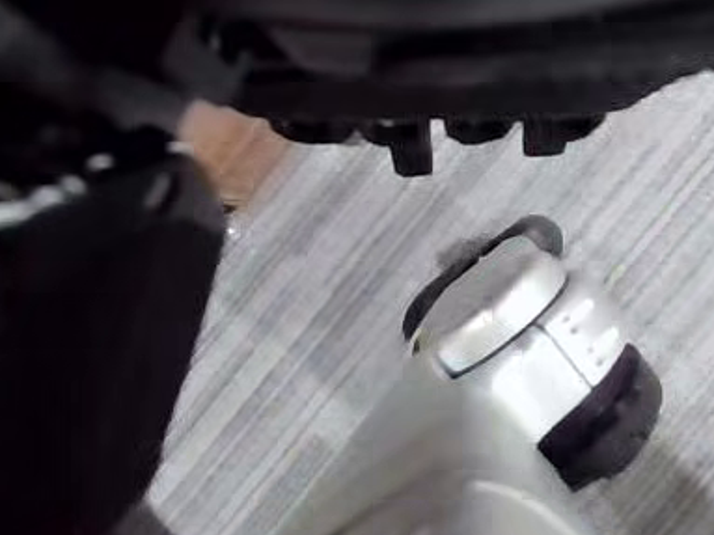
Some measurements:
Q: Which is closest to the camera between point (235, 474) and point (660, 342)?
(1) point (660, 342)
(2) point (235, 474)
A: 1
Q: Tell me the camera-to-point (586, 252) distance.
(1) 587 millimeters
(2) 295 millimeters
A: 1
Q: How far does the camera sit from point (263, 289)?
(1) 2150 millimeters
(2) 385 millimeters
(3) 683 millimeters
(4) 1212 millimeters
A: 3
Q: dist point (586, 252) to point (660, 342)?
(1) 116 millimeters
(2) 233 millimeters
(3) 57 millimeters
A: 1
